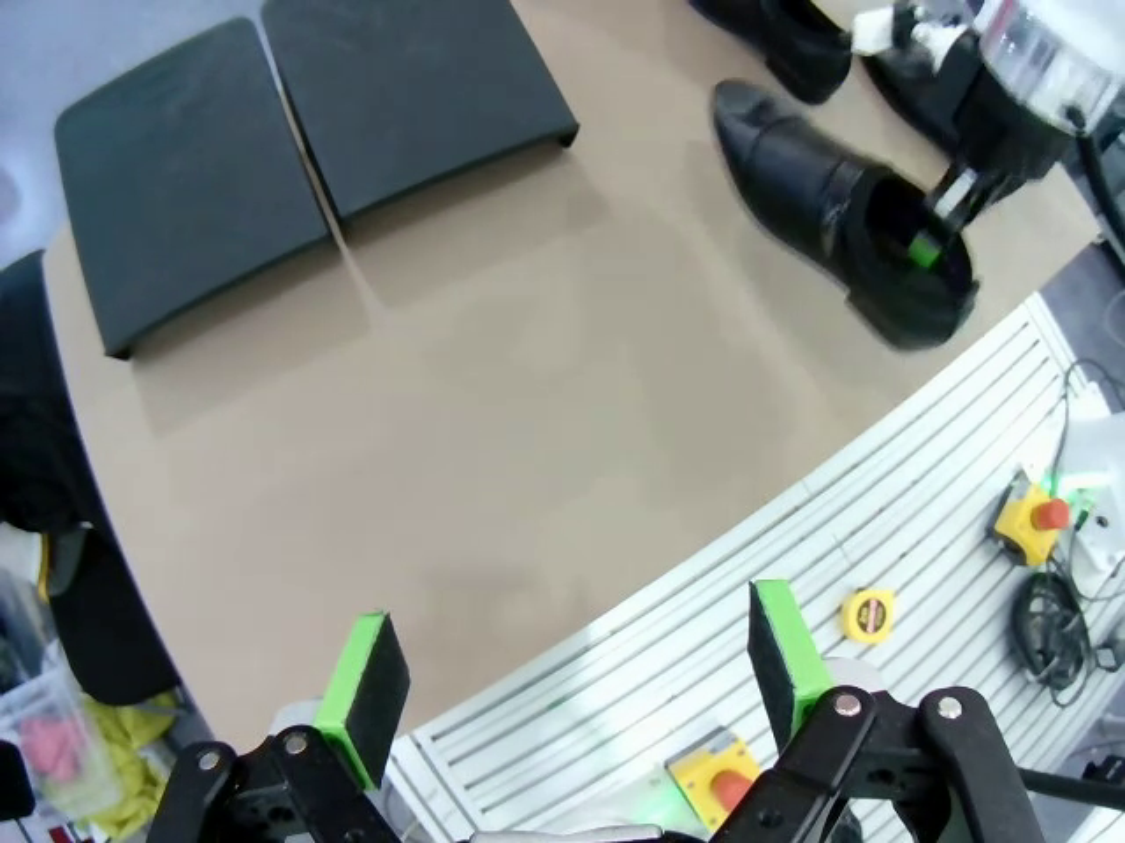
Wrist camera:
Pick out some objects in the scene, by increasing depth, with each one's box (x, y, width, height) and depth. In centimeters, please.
- yellow tape measure: [840, 590, 55, 55]; 62.4 cm
- black chair: [0, 253, 179, 453]; 86.1 cm
- yellow cloth: [83, 694, 93, 144]; 107.5 cm

